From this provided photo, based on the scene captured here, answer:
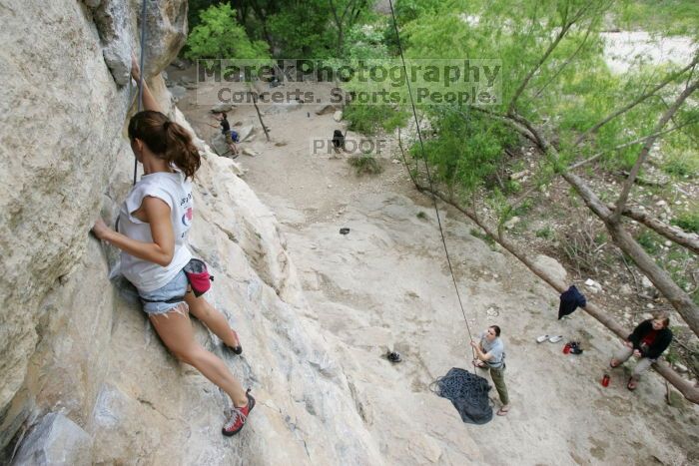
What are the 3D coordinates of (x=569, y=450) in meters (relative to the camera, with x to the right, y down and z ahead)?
(3.21, 3.17, 6.23)

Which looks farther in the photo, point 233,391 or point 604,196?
point 604,196

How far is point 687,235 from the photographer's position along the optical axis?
717cm

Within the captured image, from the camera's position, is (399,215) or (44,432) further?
(399,215)

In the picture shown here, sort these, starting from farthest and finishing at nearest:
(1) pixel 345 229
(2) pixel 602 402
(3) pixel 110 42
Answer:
(1) pixel 345 229, (2) pixel 602 402, (3) pixel 110 42

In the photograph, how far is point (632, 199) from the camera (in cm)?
1119

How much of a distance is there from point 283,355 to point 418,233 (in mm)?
7240

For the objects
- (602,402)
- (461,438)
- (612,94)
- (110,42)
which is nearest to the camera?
(110,42)

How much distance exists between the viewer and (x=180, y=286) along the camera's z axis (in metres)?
2.38

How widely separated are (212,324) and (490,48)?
8114mm

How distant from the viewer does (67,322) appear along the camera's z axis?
6.39 feet

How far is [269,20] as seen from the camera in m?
17.3

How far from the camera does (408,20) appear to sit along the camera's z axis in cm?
1552

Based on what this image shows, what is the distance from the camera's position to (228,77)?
16.7m

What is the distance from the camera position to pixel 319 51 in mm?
17016

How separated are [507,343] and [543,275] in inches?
86.9

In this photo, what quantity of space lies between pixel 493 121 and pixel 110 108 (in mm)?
8685

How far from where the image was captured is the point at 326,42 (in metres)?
17.4

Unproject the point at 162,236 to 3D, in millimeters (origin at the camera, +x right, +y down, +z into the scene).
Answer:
(-908, 19, 2072)

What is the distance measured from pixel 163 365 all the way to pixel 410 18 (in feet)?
52.9

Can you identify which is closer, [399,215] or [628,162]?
[628,162]

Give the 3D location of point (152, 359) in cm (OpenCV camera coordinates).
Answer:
(-111, 72, 242)

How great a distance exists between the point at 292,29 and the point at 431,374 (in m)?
14.8
